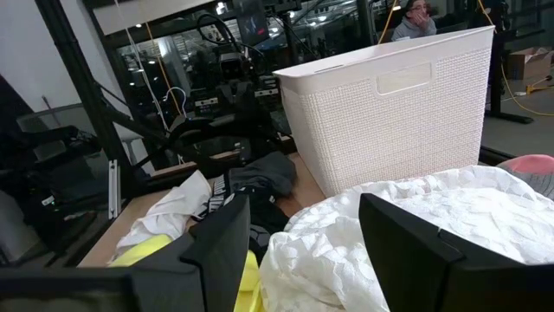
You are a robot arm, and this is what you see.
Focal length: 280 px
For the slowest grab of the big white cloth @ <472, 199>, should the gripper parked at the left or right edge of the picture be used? Left.
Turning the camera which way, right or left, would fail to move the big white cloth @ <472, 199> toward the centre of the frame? Left.
